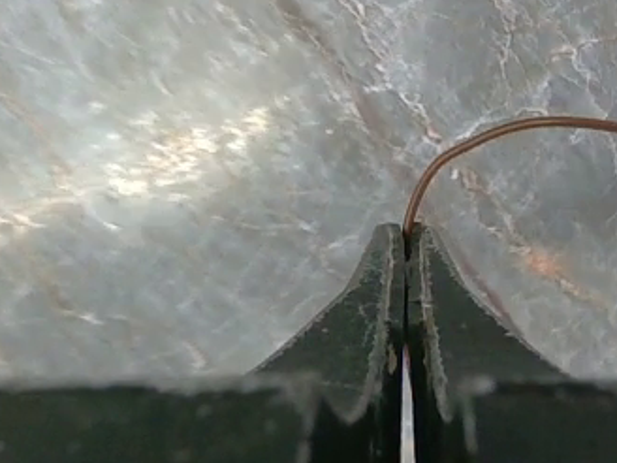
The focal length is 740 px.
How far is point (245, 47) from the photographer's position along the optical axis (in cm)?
26.8

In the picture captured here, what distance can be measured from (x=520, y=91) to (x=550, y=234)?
0.195ft

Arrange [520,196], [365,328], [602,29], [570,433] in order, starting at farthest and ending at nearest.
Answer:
[520,196] → [602,29] → [365,328] → [570,433]

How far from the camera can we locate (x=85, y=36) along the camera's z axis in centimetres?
26.9

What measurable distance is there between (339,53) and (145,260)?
0.108 metres

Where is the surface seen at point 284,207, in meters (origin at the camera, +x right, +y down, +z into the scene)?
(-0.008, -0.009, 0.286)

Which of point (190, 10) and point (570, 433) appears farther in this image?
point (190, 10)

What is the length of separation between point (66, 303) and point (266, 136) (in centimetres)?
10.1

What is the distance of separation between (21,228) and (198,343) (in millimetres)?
79

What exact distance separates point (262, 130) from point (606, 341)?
16.6cm

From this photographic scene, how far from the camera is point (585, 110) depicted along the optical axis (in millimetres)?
270

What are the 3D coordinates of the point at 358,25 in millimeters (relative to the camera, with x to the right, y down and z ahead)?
(18, -75, 264)

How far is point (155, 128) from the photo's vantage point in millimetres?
279

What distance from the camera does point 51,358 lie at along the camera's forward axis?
0.308 m

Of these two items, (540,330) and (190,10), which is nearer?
(190,10)

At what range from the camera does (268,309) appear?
299mm

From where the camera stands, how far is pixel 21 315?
30.2cm

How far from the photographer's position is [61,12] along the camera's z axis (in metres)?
0.267

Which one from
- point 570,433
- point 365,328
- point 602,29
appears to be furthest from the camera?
point 602,29

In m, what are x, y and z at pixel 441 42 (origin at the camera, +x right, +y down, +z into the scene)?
(0.049, -0.070, 0.265)

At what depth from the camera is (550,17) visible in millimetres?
260

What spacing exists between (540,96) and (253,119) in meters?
0.109
